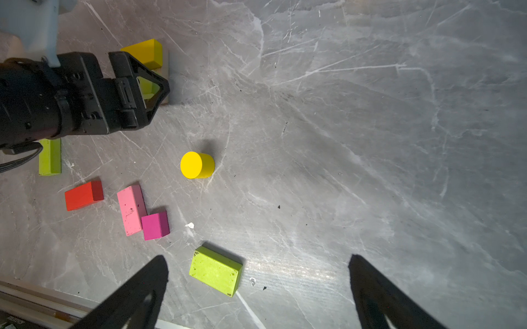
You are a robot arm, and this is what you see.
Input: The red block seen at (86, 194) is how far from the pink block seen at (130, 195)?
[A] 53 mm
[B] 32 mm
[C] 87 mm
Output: C
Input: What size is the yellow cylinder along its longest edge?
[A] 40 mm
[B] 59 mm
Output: A
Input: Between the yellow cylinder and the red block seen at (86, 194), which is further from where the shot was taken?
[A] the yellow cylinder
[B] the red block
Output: B
